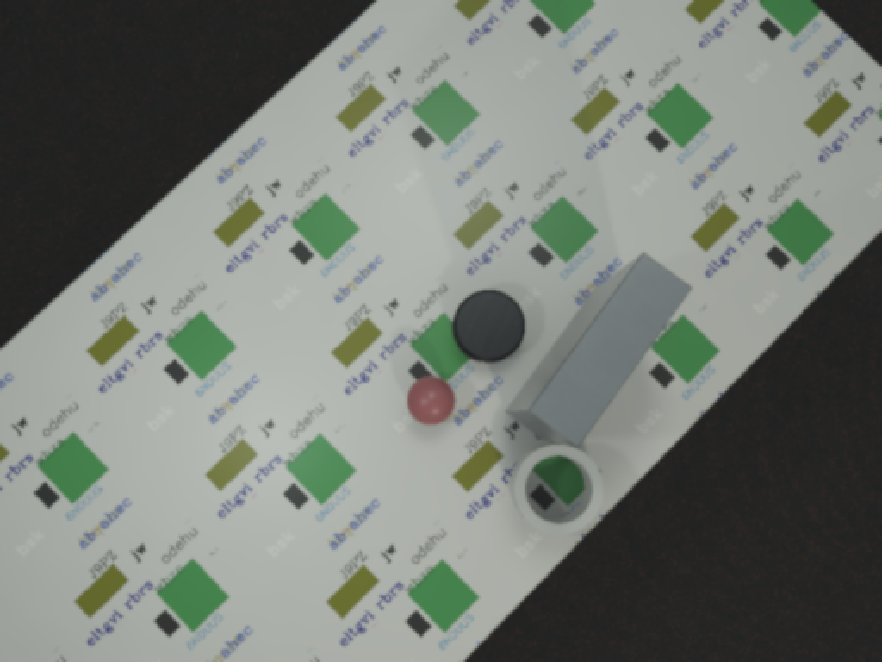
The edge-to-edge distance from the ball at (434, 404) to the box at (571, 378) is 6.0 cm.
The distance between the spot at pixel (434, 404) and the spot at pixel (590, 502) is 20.6 cm.
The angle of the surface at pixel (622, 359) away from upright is 90 deg.
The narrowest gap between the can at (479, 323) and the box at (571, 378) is 3.3 cm.
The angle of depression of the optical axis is 84 deg.
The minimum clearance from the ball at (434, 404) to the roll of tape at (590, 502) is 9.7 cm.
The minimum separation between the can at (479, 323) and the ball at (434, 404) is 4.0 cm.
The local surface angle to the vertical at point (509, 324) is 90 deg.
